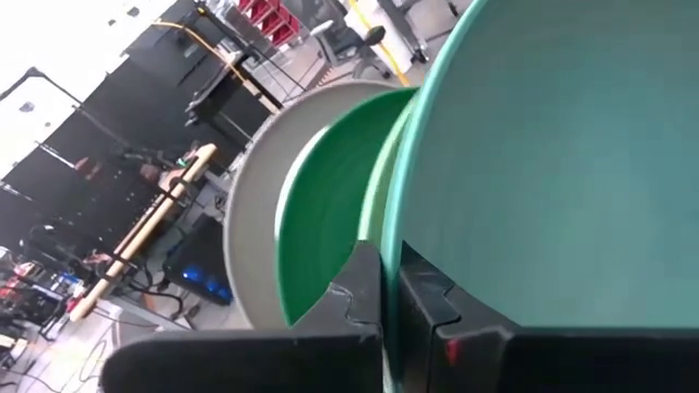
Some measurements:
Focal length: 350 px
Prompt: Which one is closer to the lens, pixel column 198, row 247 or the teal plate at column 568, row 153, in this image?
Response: the teal plate at column 568, row 153

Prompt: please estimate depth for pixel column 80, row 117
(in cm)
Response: 232.8 cm

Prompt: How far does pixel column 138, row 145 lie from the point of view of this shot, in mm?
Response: 2487 mm

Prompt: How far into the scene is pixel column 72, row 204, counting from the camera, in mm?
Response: 1955 mm

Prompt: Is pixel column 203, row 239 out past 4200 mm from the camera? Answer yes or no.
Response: no

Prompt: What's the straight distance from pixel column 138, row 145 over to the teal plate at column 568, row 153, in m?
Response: 2.867 m

